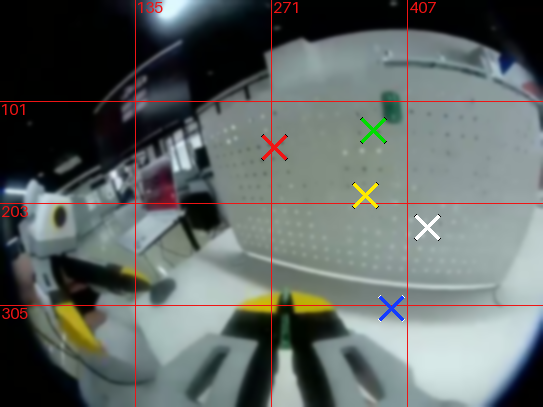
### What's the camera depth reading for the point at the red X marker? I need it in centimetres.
29.6

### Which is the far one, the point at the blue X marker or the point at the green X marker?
point at the blue X marker

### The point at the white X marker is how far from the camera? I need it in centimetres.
20.9

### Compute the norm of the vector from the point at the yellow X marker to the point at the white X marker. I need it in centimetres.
11.7

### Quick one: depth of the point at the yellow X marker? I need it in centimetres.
24.9

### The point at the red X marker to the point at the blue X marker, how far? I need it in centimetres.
35.8

